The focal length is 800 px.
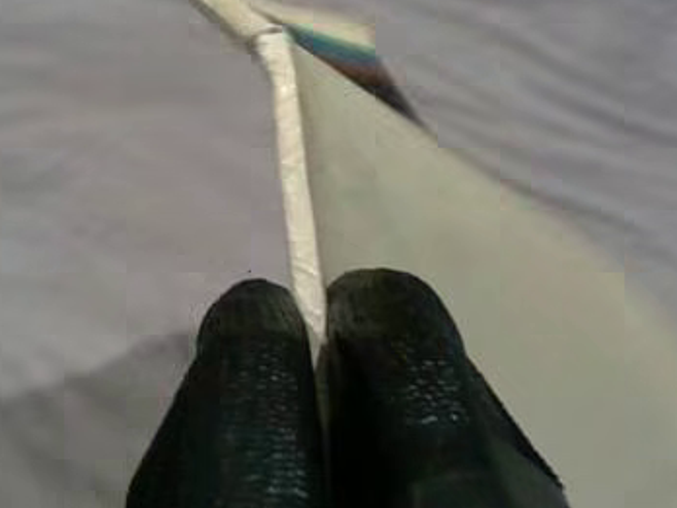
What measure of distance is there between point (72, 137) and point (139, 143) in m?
0.054

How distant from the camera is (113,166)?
55.9cm

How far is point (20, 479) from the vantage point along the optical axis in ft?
1.224

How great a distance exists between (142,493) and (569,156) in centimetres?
53.6

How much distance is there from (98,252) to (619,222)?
1.077 feet

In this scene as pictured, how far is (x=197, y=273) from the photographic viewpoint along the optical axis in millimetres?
480

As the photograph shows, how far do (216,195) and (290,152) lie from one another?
0.439 meters

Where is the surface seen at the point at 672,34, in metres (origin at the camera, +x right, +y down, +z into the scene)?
(0.282, -0.187, 0.698)

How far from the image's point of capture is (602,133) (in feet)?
1.920

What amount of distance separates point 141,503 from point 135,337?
1.280ft

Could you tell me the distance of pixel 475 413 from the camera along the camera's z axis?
0.068 m

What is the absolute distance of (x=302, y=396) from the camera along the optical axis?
7.2 centimetres

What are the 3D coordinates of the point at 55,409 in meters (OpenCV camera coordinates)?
(-0.149, 0.082, 0.404)

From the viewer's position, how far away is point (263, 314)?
0.274 ft

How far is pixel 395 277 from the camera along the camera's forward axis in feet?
0.290

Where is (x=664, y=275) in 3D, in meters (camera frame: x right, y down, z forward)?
(0.186, 0.012, 0.476)

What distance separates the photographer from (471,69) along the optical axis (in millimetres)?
651
